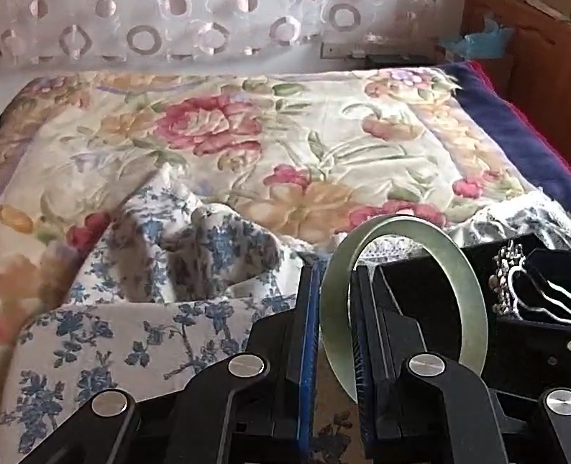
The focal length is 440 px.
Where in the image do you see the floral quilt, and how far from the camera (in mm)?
[263,148], 996 mm

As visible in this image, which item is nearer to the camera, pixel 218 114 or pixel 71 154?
pixel 71 154

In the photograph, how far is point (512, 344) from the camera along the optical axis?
0.621 feet

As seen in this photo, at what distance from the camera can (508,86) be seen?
5.600 ft

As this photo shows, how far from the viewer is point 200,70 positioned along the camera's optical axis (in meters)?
1.937

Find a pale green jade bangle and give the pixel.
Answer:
[469, 292]

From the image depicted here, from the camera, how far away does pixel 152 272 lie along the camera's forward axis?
624mm

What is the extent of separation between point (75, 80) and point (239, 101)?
51.1 cm

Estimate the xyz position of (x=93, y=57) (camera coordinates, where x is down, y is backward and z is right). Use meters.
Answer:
(-0.761, -1.790, -0.904)

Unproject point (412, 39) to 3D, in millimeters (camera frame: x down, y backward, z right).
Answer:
(-945, -1971, 619)

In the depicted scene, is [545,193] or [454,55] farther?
[454,55]

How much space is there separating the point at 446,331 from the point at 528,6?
183.6 centimetres

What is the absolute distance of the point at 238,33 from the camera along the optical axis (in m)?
1.859

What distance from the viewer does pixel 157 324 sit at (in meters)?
0.296

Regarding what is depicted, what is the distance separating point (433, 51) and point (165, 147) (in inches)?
61.20

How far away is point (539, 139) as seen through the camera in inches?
41.20

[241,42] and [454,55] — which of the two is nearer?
[454,55]

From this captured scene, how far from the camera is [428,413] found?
73 millimetres

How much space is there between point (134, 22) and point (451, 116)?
1.420 m
